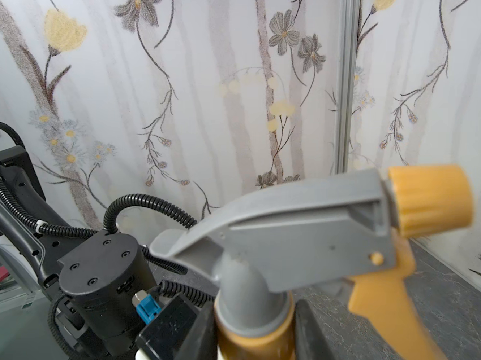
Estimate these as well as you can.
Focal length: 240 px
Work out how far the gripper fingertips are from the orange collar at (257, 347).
approx. 15 millimeters
